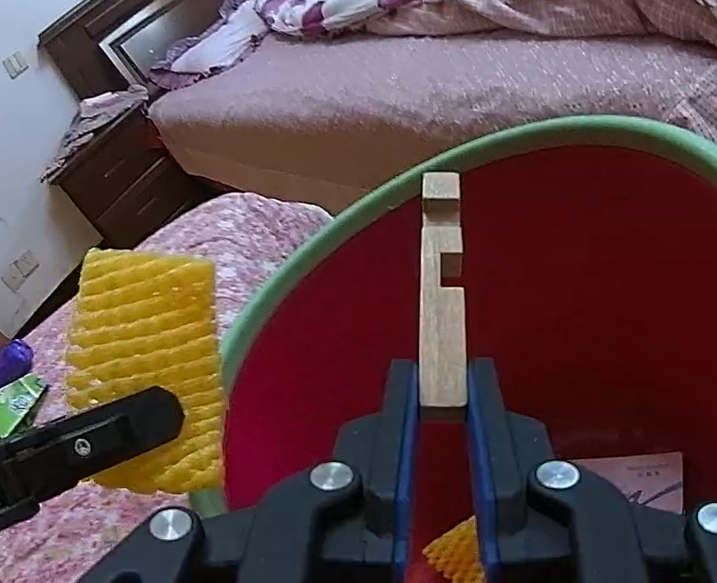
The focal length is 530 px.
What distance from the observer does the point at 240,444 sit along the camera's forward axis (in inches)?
8.72

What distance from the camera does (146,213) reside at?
1.865 meters

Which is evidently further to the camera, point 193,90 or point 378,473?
point 193,90

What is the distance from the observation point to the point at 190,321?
17.9 centimetres

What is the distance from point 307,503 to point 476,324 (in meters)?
0.254

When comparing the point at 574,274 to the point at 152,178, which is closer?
the point at 574,274

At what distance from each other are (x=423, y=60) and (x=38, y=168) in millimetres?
1822

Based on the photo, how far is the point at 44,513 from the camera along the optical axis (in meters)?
0.272

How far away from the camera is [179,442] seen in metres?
0.163

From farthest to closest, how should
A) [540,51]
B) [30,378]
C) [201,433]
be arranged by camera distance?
[540,51] → [30,378] → [201,433]

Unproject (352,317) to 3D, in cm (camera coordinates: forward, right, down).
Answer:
(28.8, -0.4, 1.4)

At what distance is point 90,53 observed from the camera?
5.992ft

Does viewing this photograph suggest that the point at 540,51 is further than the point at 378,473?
Yes

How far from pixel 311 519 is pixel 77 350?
125 mm

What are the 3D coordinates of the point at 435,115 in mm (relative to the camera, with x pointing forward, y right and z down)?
(659, 98, -228)

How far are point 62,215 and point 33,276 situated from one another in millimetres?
291

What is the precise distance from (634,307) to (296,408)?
0.614ft

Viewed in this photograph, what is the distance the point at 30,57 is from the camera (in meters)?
1.704

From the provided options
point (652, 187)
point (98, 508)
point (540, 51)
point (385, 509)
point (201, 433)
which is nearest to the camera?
point (385, 509)

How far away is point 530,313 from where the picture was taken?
0.996 ft

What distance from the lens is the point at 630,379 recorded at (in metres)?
0.311

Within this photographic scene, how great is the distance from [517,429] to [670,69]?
0.487m

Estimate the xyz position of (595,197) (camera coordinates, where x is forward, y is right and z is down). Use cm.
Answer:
(23.0, 11.2, -4.4)
